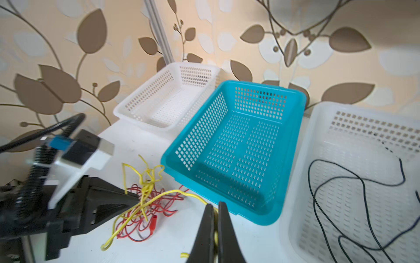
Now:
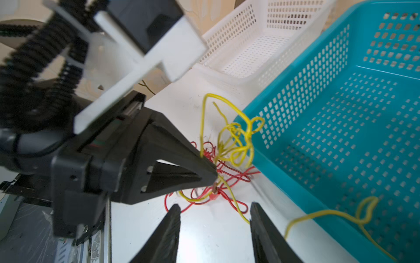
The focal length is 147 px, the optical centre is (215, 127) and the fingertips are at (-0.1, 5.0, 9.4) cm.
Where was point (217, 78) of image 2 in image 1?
[145, 127]
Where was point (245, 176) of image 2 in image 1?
[178, 196]
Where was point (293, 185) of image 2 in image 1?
[204, 189]
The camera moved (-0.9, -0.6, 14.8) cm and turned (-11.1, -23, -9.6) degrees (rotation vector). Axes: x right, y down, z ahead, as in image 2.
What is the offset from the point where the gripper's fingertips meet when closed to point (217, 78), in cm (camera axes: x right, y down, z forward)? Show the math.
In image 1: (145, 127)
Lens distortion: small, but non-square pixels can throw off triangulation
Depth by eye: about 30.4 cm
Right of the camera: about 0.5 cm
Down from the camera: about -9.4 cm
Offset = (right, down, depth) - fingertips = (0.5, -9.4, 30.4) - (-0.1, 5.0, 9.4) = (0.6, -14.4, 21.0) cm
Would the fingertips close on that exact spot? no
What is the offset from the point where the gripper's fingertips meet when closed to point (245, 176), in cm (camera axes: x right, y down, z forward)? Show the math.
In image 1: (178, 196)
Lens distortion: small, but non-square pixels can throw off triangulation
Depth by eye: about 27.1 cm
Right of the camera: about 5.6 cm
Down from the camera: about 8.4 cm
Offset = (right, down, depth) - fingertips = (5.6, 8.4, 27.1) - (-0.1, 5.0, 9.4) = (5.7, 3.4, 17.7) cm
Would the fingertips close on that exact spot? no
